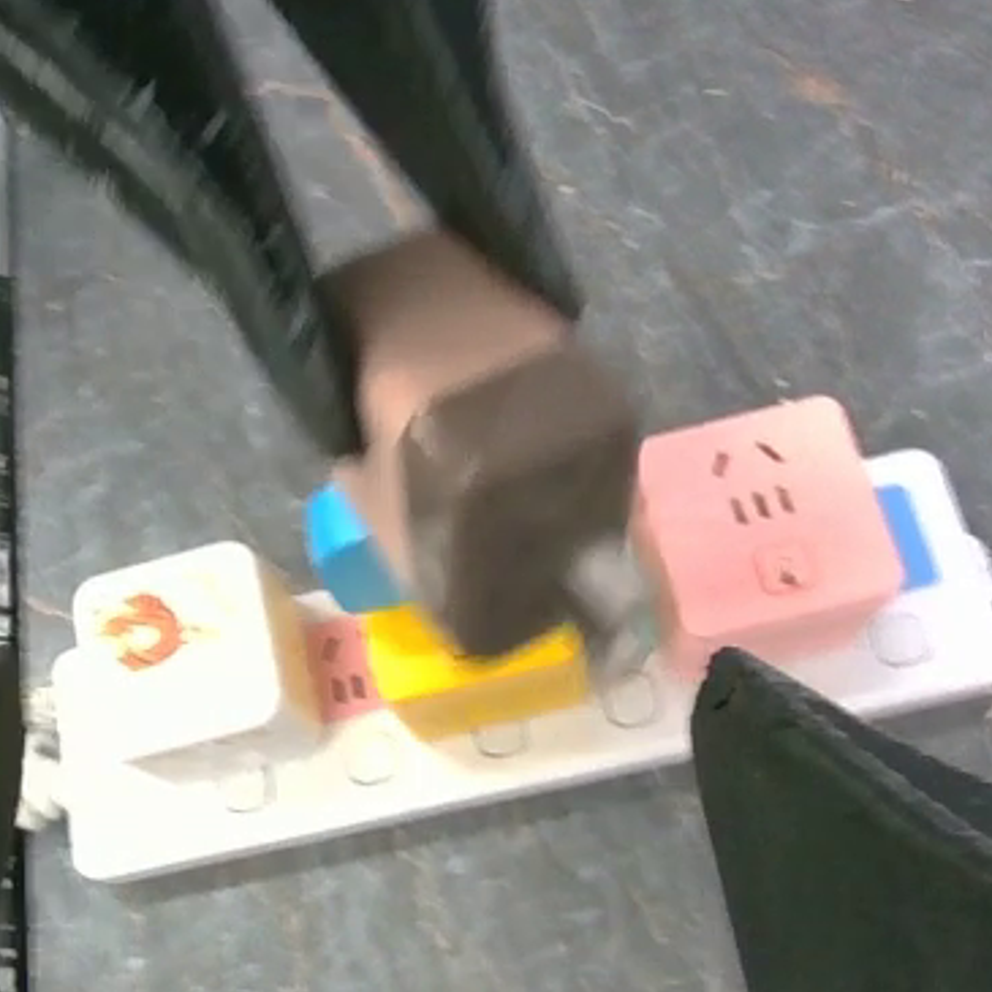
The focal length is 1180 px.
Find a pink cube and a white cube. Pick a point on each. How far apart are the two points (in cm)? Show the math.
Pink cube: at (762, 525), depth ≈ 31.6 cm
White cube: at (164, 648), depth ≈ 33.5 cm
Difference in the image plane ≈ 16.8 cm
Depth difference = 33.5 − 31.6 = 1.9 cm
Distance = √(difference in the image plane² + depth difference²) = √(16.8² + 1.9²) = 16.9 cm
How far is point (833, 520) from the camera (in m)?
0.31
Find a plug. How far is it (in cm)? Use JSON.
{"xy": [490, 444], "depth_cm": 13.1}
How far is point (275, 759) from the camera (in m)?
0.37
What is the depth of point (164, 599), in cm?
34.0
